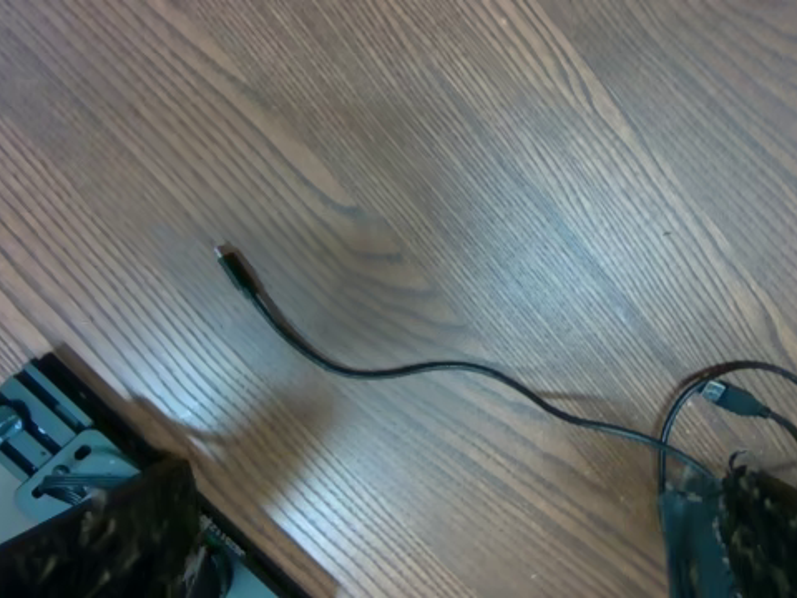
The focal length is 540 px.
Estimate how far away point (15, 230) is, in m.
0.321
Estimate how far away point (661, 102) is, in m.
0.334
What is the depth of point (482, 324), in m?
0.347
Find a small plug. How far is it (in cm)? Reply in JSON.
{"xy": [726, 396], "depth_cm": 36.2}
